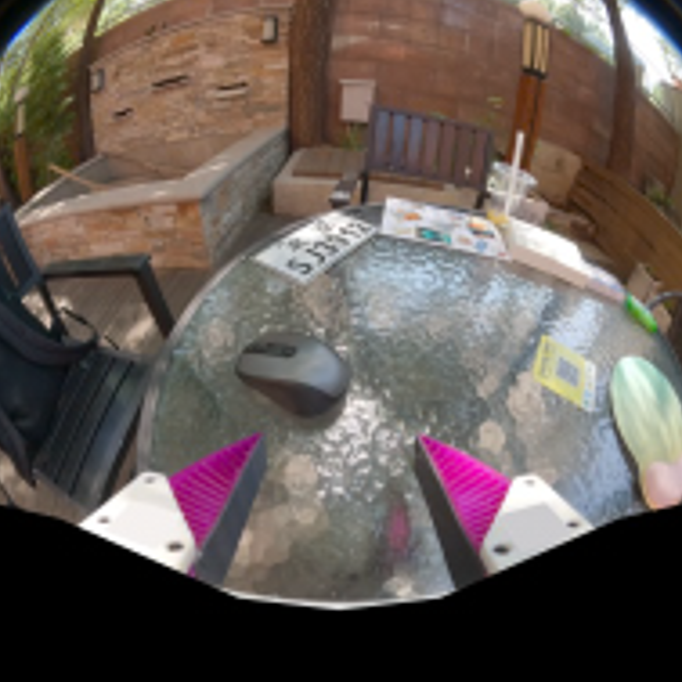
Input: How far is the spot at (294,160) away from the spot at (514,124), in m?
Output: About 1.7 metres.
Input: How far is the spot at (402,92) away from the spot at (546,261), in m?
Output: About 3.1 metres.
Input: How far is the spot at (514,167) away from the spot at (373,63), in m?
Output: About 2.9 metres.
Input: Camera distance of the spot at (294,160), in m?
Output: About 2.2 metres.
Input: What's the front-to-back distance from the spot at (514,167) to the spot at (373,63), relative to the camera, in m?
Output: About 1.7 metres.
Input: How far is the spot at (546,261) from where the picture was taken, in m?
Output: About 0.4 metres.
